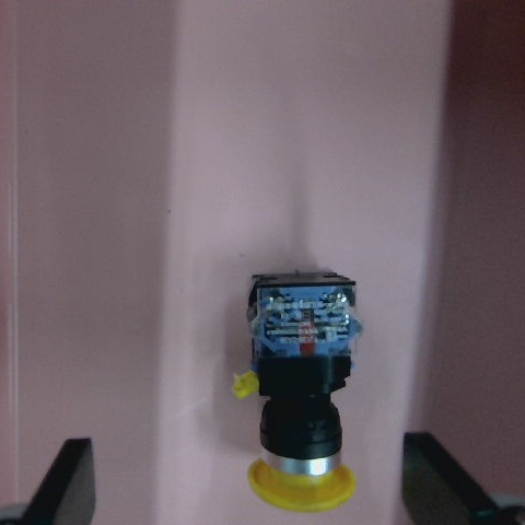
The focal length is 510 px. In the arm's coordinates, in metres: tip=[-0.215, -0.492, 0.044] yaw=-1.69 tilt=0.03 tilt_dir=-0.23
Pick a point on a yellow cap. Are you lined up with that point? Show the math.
Yellow cap: at (298, 492)
Where the gripper would land: (237, 401)
Error right in the picture: about 0.019 m
Error up in the picture: about -0.021 m
Picture right, in the arm's axes = (cos(yaw), sin(yaw)) = (cos(-1.69), sin(-1.69)) = (-0.119, -0.993)
Picture up, in the arm's axes = (-sin(yaw), cos(yaw)) = (0.993, -0.119)
Move = error right * picture right + error up * picture up = 0.019 * (-0.119, -0.993) + (-0.021) * (0.993, -0.119) = (-0.023, -0.016) m
Target = tip + move = (-0.215, -0.492) + (-0.023, -0.016) = (-0.238, -0.508) m
Distance to move = sqrt((-0.023)^2 + (-0.016)^2) = 0.028 m
Lined up (within 0.02 m)? 0.028 >= 0.02, so no
